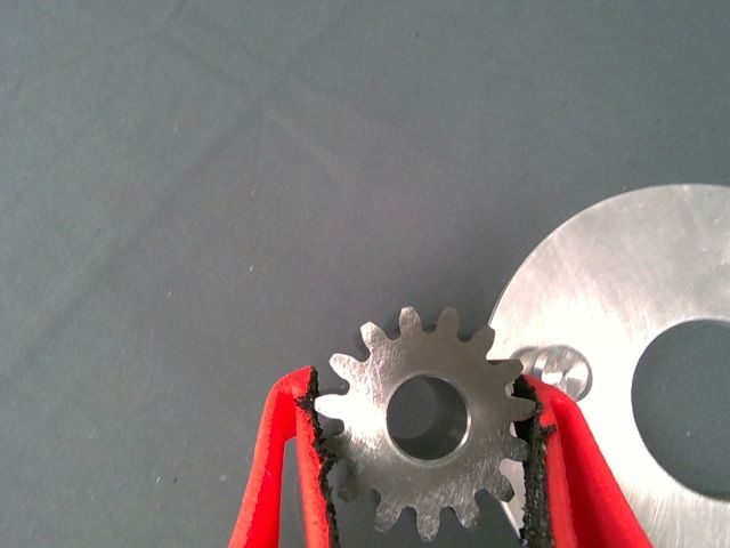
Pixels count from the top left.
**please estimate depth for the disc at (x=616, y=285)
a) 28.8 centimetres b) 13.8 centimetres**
b)

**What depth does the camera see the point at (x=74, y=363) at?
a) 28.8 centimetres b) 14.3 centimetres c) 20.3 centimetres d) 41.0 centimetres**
b)

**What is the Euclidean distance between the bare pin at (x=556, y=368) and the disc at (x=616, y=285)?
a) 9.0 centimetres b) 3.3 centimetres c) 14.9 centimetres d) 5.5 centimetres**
b)

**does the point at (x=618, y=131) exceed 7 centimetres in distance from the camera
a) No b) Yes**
b)

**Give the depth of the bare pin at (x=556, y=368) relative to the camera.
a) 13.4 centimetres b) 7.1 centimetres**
a)

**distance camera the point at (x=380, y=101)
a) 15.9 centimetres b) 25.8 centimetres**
a)

